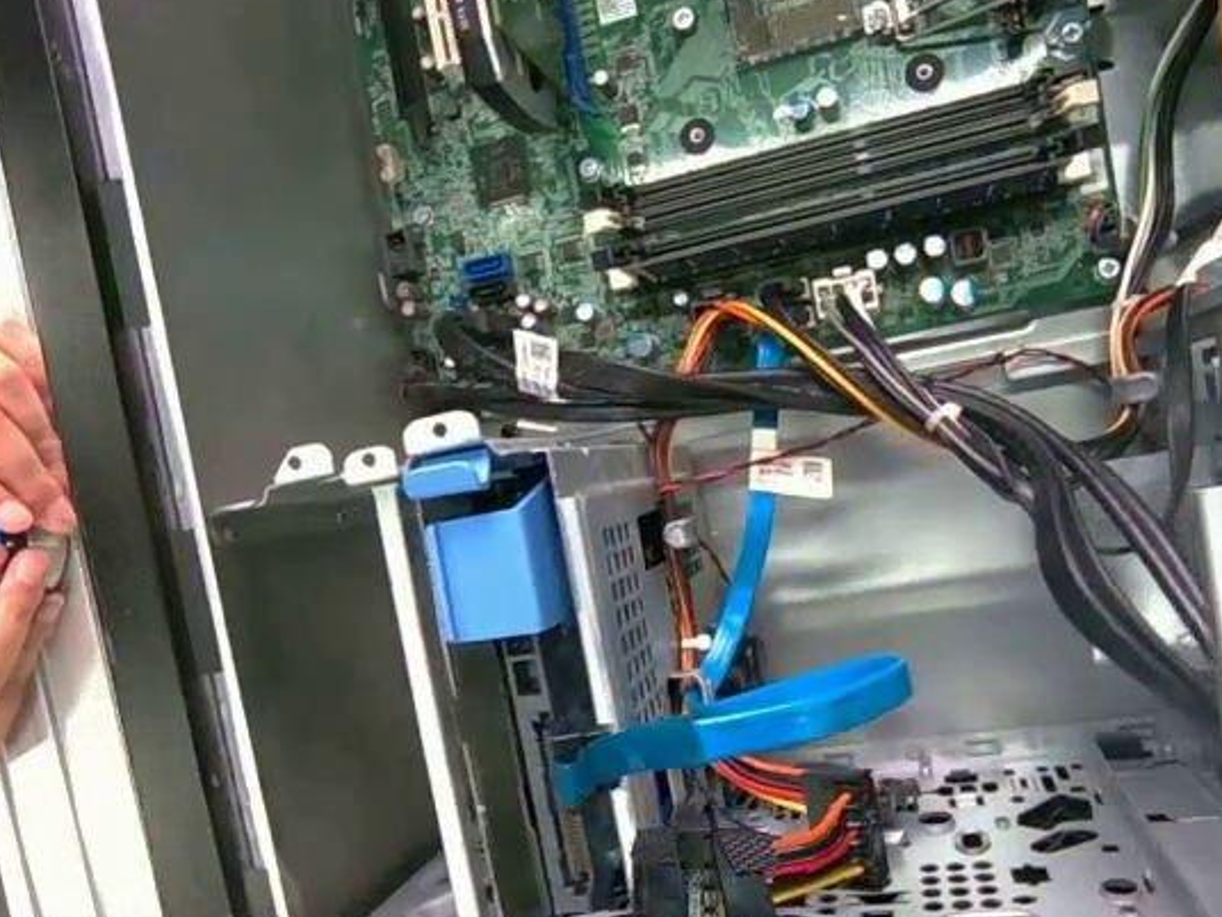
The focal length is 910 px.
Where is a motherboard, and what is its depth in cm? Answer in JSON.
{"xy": [623, 147], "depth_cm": 31.5}
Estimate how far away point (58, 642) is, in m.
0.43
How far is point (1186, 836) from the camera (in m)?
0.23
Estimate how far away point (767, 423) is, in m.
0.27
